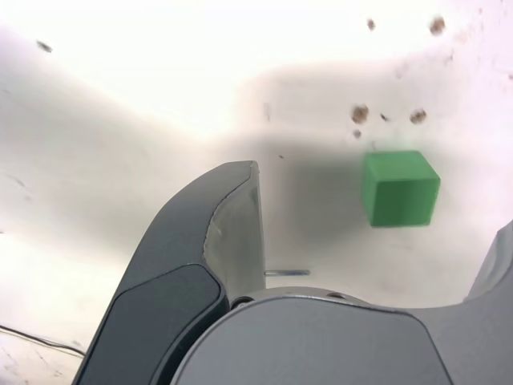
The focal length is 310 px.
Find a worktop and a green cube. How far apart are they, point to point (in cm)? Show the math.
Worktop: at (120, 95), depth ≈ 22.1 cm
Green cube: at (398, 188), depth ≈ 20.7 cm
Difference across the image ≈ 20.2 cm
Depth difference = 22.1 - 20.7 = 1.4 cm
Distance = √(difference across the image² + depth difference²) = √(20.2² + 1.4²) = 20.2 cm
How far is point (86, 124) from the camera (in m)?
0.236
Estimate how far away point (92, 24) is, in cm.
19.7
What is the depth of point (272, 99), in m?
0.215
